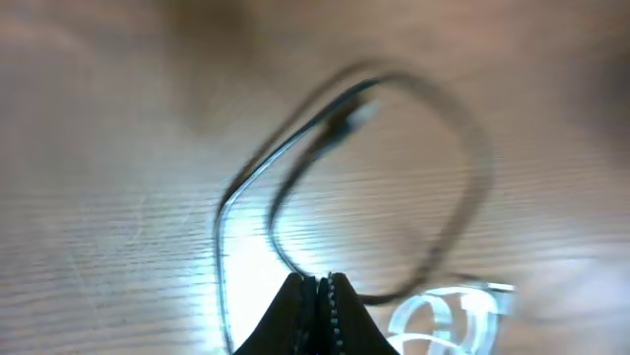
Query: Pixel 473,78 and pixel 407,314: which is further from the camera?
Result: pixel 407,314
Query: how far away is pixel 542,52 from the camera in this shot
Give it in m.
Result: 0.212 m
Query: Which sits in front relative to the camera, pixel 157,260 or pixel 558,218?
Result: pixel 157,260
Query: How far away does pixel 416,112 sit from the point where this was shot? Give it in m.
Result: 0.199 m
